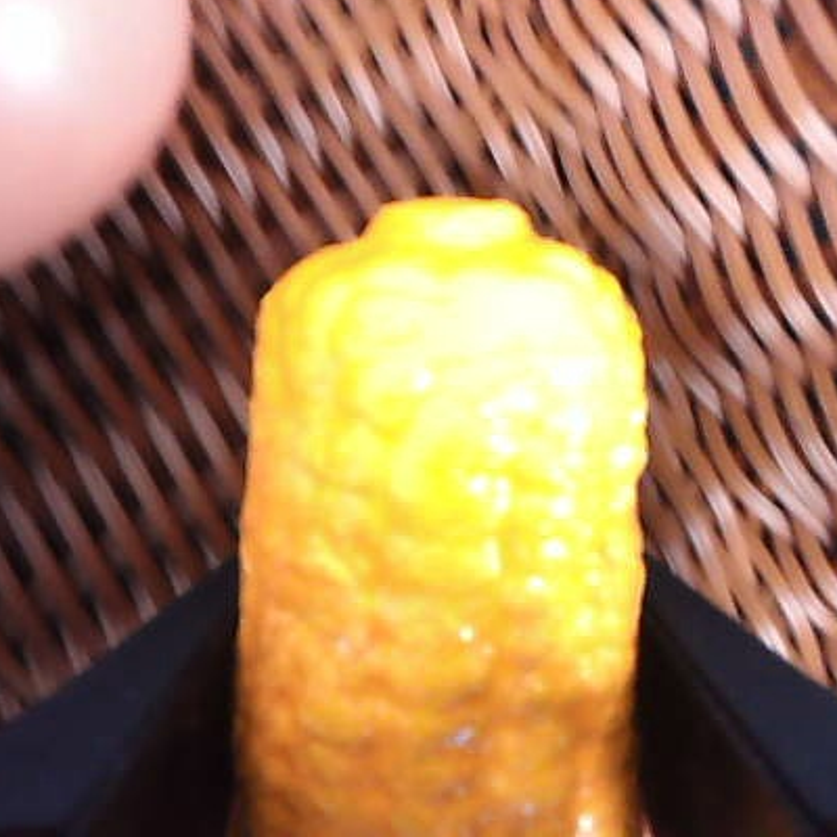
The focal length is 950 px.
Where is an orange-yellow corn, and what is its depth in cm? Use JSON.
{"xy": [444, 522], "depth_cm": 7.9}
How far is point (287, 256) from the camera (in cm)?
14.1
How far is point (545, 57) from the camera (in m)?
0.13
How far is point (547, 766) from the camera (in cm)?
8.2
